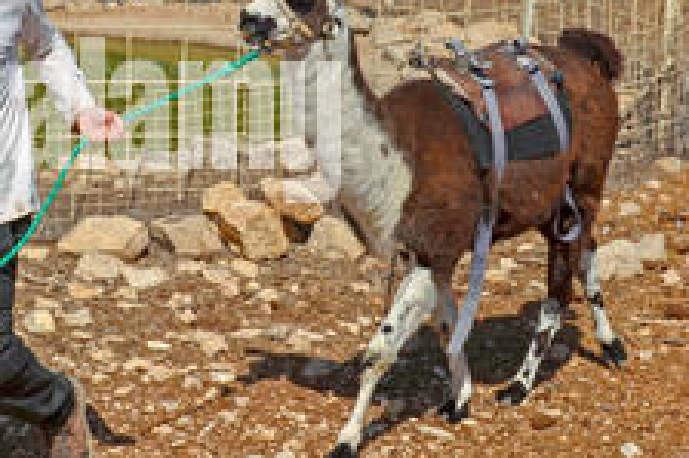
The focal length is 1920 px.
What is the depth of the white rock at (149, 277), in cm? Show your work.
Edge pixels: (123, 280), (170, 275)
Real size ≈ 20.4 cm
Size in the image = √((170 − 123)² + (280 − 275)²) = 47 px
Depth = focal length × real size / size in the image = 1920 × 20.4 / 47 = 833.4 cm
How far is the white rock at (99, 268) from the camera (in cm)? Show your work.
Edge pixels: (74, 264), (123, 271)
Real size ≈ 21.6 cm
Size in the image = √((123 − 74)² + (271 − 264)²) = 49 px
Depth = focal length × real size / size in the image = 1920 × 21.6 / 49 = 846.4 cm
